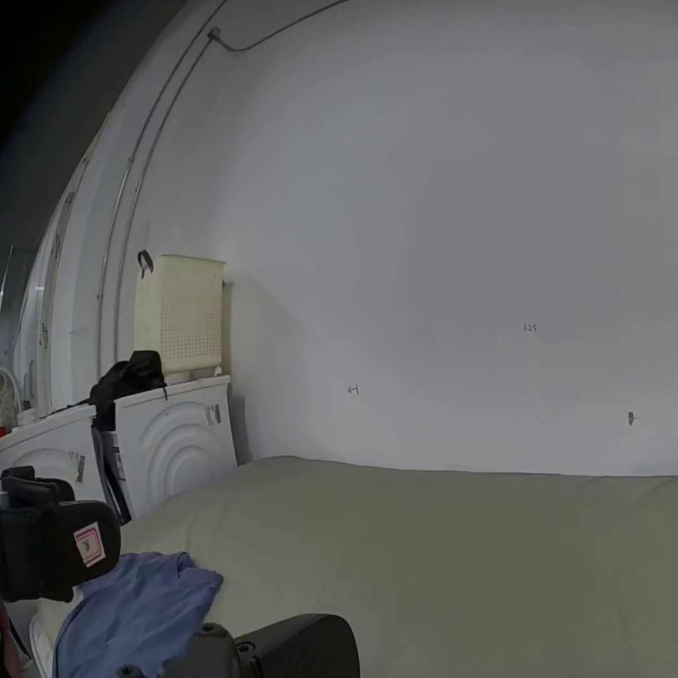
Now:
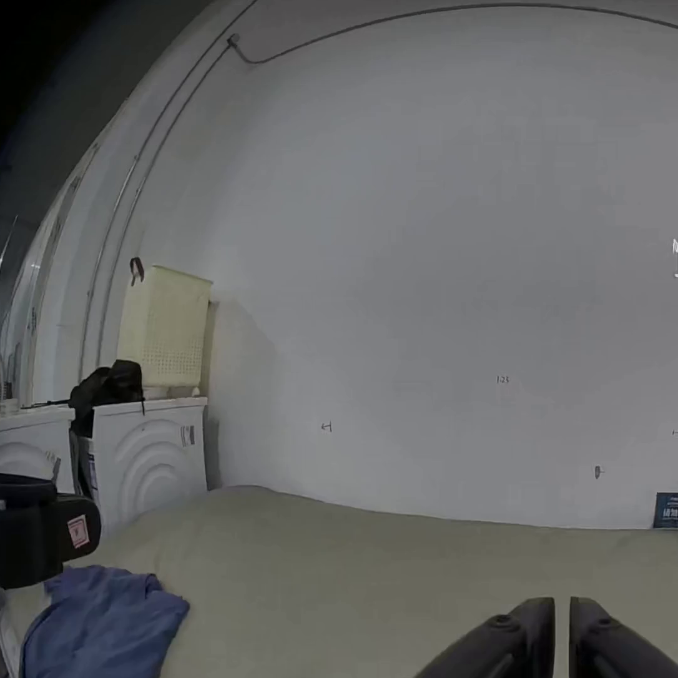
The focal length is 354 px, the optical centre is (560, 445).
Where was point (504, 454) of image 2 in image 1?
[534, 404]
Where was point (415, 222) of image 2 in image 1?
[427, 178]
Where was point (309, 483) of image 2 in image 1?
[338, 448]
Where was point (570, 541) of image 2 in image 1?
[605, 489]
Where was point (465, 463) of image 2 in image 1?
[495, 415]
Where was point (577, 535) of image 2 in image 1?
[612, 483]
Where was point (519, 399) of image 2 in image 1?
[547, 348]
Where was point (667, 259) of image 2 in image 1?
out of view
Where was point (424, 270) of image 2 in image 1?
[441, 224]
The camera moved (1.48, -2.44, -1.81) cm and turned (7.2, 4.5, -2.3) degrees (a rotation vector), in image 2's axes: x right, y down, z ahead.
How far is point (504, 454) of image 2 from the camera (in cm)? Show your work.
In image 1: (534, 404)
Lens distortion: small
Without the rotation = (534, 404) rotated by (-7.2, -4.5, 2.3) degrees = (507, 447)
Parallax in y = 447 - 454 = -7 px, too small to triangulate
Depth by eye ≈ 114.7 cm
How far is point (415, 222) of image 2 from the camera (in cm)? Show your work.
In image 1: (427, 178)
Lens distortion: too large to triangulate
Depth by eye ≈ 102.6 cm
